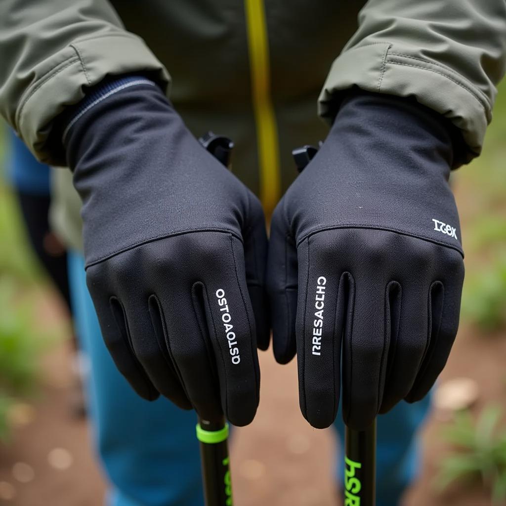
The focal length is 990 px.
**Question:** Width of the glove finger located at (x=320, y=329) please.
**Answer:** 2.7cm

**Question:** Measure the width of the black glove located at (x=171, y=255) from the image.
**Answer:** 11.6cm

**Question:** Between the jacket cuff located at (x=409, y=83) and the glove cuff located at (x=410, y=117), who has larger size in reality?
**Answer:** the jacket cuff

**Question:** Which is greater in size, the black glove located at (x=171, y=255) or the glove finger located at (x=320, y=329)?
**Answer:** the black glove

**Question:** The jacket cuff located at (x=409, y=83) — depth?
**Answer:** 62.5cm

